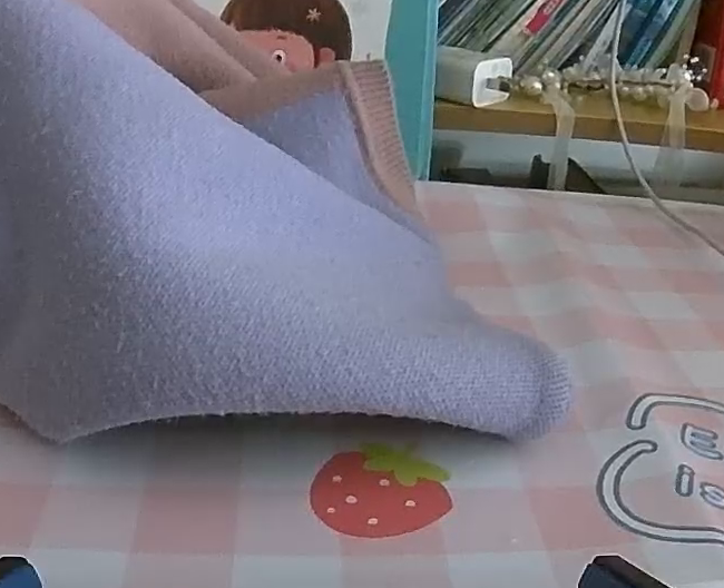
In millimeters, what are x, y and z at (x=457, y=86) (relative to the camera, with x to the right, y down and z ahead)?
(55, -120, 467)

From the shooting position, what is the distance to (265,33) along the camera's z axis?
0.430m

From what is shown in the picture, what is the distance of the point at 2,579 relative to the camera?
102 millimetres

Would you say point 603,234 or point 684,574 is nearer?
point 684,574

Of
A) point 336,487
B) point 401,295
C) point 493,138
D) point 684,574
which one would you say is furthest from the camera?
point 493,138

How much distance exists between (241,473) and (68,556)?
55 mm

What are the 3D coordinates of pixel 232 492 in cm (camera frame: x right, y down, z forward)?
(-3.5, 5.3, 21.7)

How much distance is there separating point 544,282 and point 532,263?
0.058 feet

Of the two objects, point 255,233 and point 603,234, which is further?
point 603,234

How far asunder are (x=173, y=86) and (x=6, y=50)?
53 millimetres

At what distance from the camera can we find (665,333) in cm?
31.6

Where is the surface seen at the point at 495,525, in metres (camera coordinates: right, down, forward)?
(0.035, 0.060, 0.211)

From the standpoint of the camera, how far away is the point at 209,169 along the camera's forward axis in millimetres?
235

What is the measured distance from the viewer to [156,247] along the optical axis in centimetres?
21.0

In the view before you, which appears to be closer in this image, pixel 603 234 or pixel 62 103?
pixel 62 103

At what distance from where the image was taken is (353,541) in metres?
0.203

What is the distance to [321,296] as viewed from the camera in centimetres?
22.6

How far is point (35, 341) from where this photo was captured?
0.715ft

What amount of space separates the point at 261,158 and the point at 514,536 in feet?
0.439

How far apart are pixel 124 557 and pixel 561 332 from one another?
18.5 cm

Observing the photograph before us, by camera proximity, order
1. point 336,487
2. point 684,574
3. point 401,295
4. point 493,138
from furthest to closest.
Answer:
point 493,138, point 401,295, point 336,487, point 684,574

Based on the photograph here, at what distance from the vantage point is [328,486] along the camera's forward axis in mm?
222

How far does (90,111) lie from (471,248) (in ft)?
0.655
